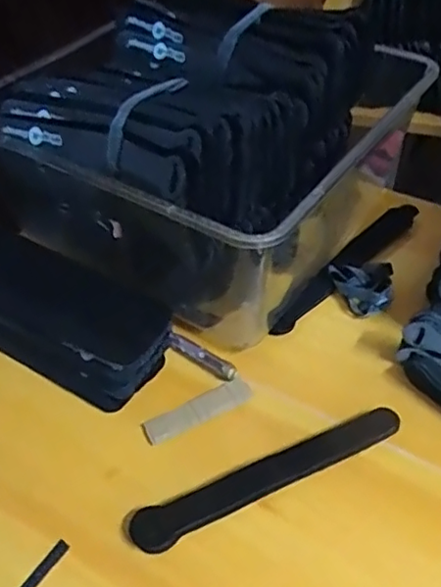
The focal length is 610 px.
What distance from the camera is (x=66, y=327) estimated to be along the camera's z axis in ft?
1.627

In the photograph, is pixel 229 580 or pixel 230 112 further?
pixel 230 112

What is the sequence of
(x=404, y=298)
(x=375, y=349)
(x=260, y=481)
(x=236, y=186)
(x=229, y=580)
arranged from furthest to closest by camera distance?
(x=404, y=298) → (x=375, y=349) → (x=236, y=186) → (x=260, y=481) → (x=229, y=580)

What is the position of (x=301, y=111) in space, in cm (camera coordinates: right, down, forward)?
(6.6, -14.7, 50.3)

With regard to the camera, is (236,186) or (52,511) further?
(236,186)

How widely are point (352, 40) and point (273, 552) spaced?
410 mm

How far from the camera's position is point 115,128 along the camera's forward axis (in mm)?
471

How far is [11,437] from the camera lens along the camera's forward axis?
452 mm

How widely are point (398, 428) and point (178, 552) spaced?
181mm

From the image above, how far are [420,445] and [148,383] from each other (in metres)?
0.212

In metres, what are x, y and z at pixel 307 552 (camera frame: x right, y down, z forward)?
(0.056, 0.166, 0.382)

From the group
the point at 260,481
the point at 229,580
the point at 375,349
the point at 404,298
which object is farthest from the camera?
the point at 404,298

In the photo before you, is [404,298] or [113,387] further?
[404,298]

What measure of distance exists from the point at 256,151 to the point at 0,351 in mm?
267

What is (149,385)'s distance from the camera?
479 mm

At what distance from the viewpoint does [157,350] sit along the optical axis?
478 mm

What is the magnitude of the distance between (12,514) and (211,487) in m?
0.136

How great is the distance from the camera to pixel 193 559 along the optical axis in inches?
14.91

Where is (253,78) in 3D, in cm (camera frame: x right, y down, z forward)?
(2.6, -17.1, 49.7)

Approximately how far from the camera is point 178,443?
43.8 centimetres

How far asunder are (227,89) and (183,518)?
332 millimetres

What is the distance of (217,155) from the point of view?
0.419 metres

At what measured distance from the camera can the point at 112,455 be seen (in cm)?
43.2
